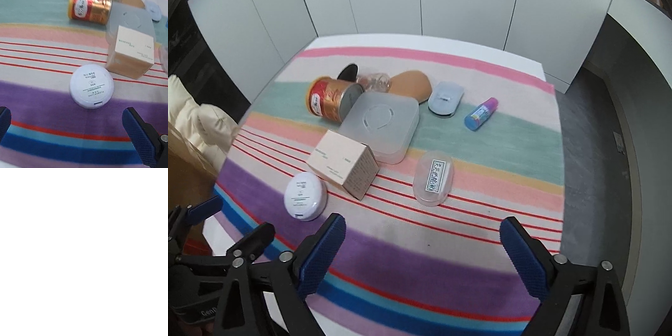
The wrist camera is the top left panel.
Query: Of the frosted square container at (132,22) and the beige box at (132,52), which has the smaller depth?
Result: beige box
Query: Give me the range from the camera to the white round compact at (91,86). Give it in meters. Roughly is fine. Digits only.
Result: 0.16
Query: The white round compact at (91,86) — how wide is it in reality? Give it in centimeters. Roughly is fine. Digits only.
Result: 6
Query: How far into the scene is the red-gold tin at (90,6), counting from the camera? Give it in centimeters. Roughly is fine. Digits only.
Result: 18
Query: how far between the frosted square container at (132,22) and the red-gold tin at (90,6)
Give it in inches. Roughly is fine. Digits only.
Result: 3
